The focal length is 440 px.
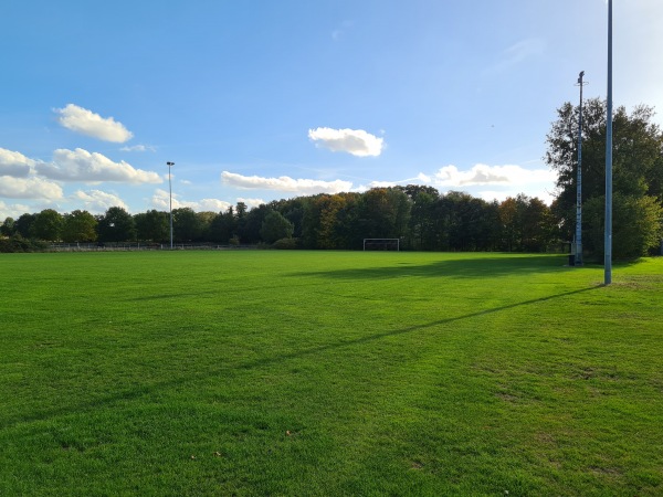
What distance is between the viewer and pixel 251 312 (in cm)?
1174

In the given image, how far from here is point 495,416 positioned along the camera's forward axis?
16.1 feet

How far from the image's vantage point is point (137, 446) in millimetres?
4230

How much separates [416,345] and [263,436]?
4343mm

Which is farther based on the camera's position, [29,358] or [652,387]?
[29,358]

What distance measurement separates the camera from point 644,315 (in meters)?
11.0

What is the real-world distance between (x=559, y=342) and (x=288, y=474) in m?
6.54

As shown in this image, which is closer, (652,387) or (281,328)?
(652,387)

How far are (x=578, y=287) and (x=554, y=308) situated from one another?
19.4 feet

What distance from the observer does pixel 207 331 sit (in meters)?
9.24

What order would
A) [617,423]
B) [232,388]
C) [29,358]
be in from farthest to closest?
[29,358] > [232,388] > [617,423]

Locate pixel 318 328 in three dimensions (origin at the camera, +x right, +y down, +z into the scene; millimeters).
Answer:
(-279, 1761, 9578)

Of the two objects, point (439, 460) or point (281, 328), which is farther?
point (281, 328)

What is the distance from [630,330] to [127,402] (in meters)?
9.66

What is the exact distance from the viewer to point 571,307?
12.3 m

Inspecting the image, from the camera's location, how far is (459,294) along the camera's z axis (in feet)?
50.0

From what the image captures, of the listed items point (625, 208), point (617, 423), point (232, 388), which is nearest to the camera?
point (617, 423)

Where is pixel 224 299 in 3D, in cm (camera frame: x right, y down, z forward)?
(-344, 166, 1404)

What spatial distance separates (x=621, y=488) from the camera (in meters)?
3.60

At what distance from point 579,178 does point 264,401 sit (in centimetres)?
2998

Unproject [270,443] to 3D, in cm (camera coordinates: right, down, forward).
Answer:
(-61, 193, 431)

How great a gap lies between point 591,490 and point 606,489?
0.39ft

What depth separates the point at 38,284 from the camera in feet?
59.2
